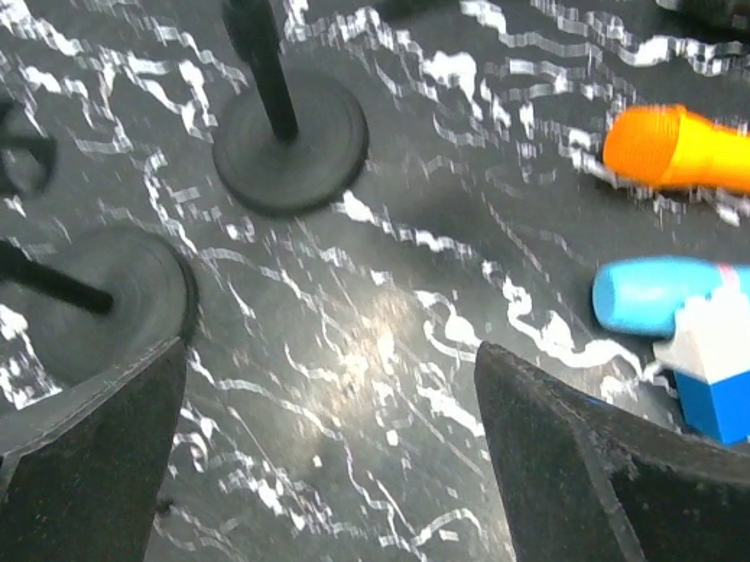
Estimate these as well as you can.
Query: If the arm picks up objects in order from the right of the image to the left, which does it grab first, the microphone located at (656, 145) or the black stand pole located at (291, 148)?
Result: the microphone
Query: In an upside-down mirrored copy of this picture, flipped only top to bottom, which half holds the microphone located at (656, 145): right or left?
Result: right
